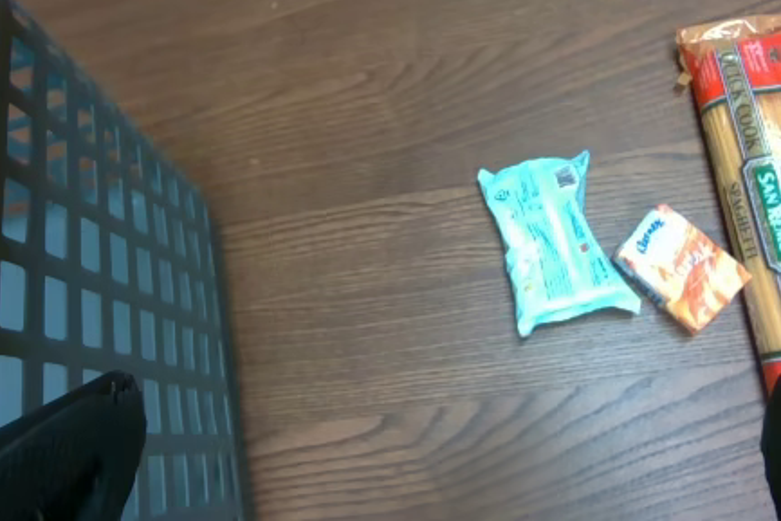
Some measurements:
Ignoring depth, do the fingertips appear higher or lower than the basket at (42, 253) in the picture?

lower

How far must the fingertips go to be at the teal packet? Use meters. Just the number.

0.308

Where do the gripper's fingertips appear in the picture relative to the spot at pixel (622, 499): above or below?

above

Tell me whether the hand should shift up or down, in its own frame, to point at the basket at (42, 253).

down

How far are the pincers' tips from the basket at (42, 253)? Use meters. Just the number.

0.218

